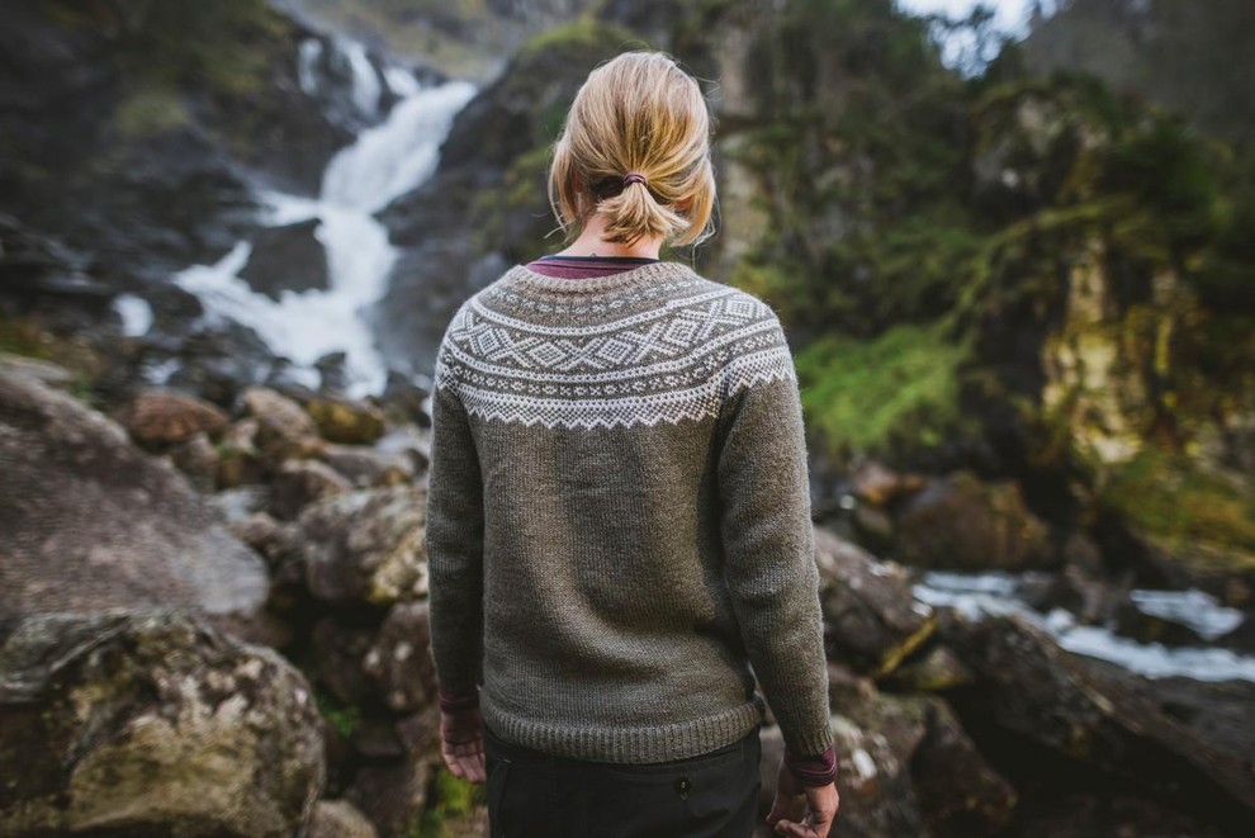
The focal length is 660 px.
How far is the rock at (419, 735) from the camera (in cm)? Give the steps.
Endpoints: (426, 707), (426, 755)
Actual size ~ 21.3 cm
Size in the image = 755 - 707 = 48 px
Depth = focal length * actual size / size in the image = 660 * 21.3 / 48 = 292.9 cm
